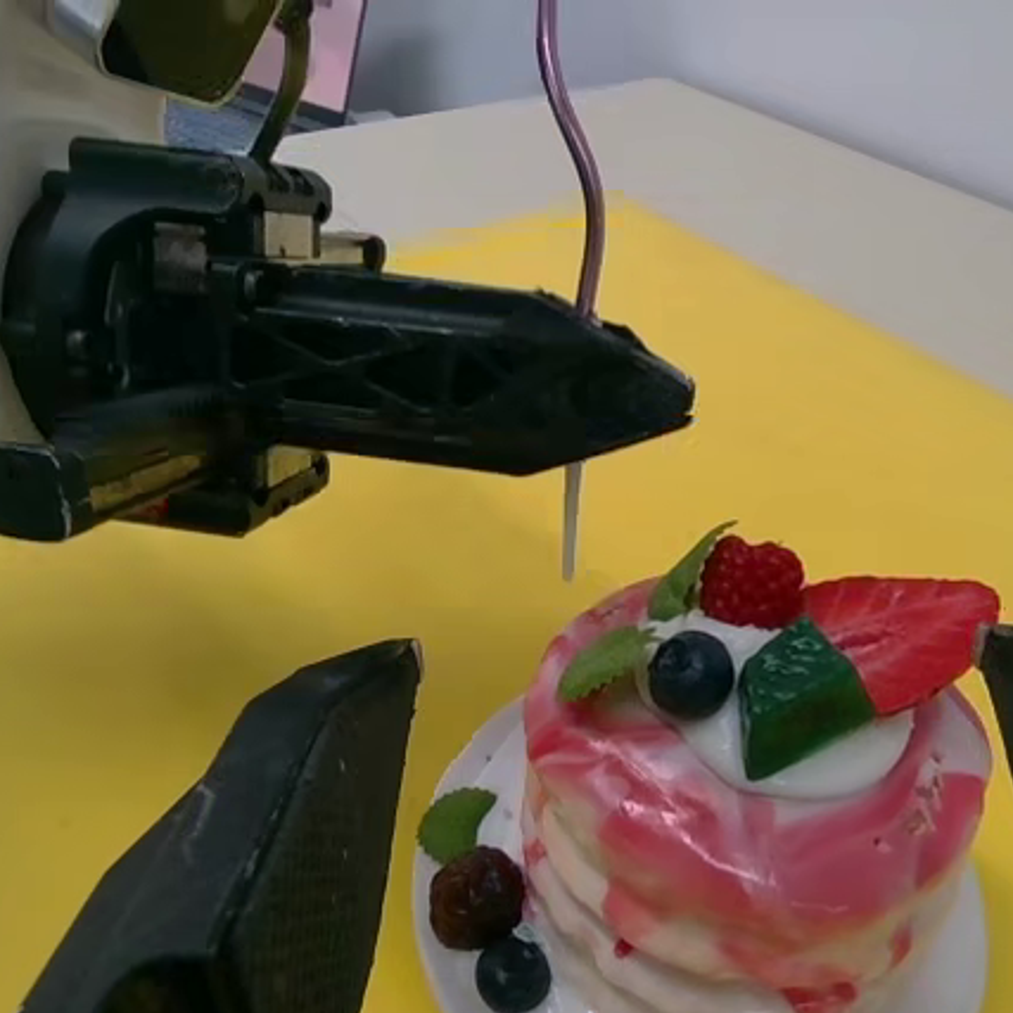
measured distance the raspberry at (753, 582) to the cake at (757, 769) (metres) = 0.034
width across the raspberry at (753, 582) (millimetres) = 17
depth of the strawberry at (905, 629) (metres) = 0.154
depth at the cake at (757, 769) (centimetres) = 14.5
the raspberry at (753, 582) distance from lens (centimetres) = 16.1
